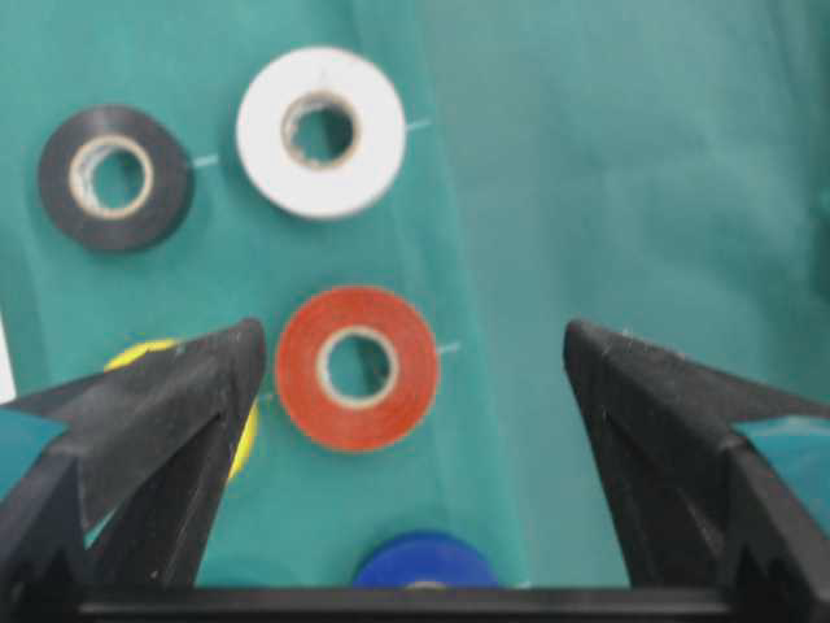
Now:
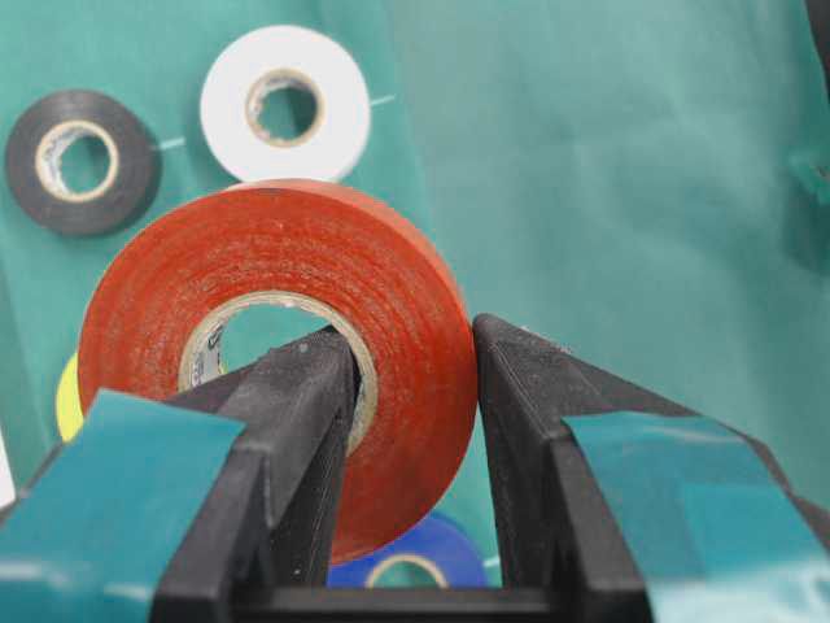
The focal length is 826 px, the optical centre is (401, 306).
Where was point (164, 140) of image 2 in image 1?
[197, 159]
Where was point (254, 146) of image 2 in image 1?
[289, 167]
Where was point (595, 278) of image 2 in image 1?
[623, 310]
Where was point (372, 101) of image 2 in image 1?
[408, 126]
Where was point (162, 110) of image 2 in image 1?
[197, 128]
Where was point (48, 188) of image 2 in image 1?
[80, 203]
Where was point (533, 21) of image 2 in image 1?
[569, 51]
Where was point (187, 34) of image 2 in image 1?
[224, 52]
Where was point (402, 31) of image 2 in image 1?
[438, 57]
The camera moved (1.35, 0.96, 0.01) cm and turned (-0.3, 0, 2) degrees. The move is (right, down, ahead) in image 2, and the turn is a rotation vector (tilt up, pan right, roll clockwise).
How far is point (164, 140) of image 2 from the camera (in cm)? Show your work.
In image 1: (197, 159)
Lens distortion: small
With the camera's turn undone = (197, 159) rotated by (0.3, 0, -2) degrees = (192, 162)
Parallax in x = 192 - 164 = 28 px
Pixels from centre = 192 - 401 = -209 px
Depth = (focal length × move right - pixels from centre × move ahead) / parallax = (826 × 1.35 - (-209) × 0.01) / 28 = (1115.1 - (-2.09)) / 28 = 1117.19 / 28 = 39.9 cm
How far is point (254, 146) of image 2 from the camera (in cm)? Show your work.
In image 1: (289, 167)
Lens distortion: small
With the camera's turn undone = (289, 167) rotated by (0.3, 0, -2) degrees = (284, 167)
Parallax in x = 284 - 254 = 30 px
Pixels from centre = 284 - 401 = -117 px
Depth = (focal length × move right - pixels from centre × move ahead) / parallax = (826 × 1.35 - (-117) × 0.01) / 30 = (1115.1 - (-1.17)) / 30 = 1116.27 / 30 = 37.2 cm
